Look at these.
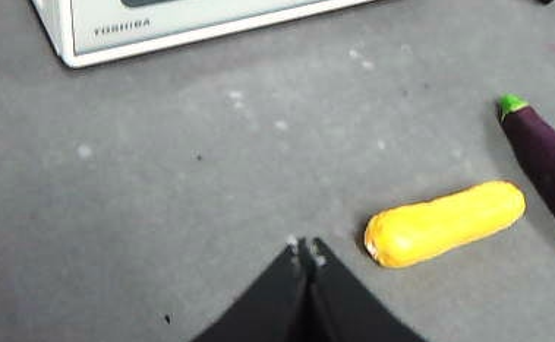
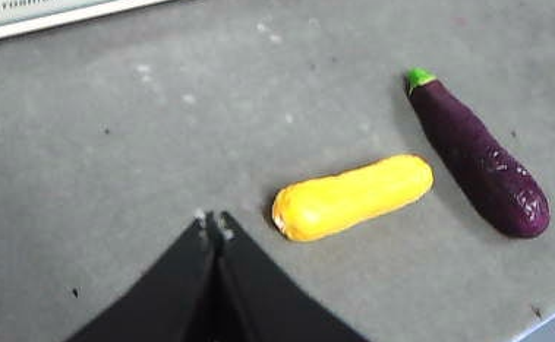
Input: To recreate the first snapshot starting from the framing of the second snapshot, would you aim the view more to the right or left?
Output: Left.
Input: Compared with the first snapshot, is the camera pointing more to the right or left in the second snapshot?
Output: Right.
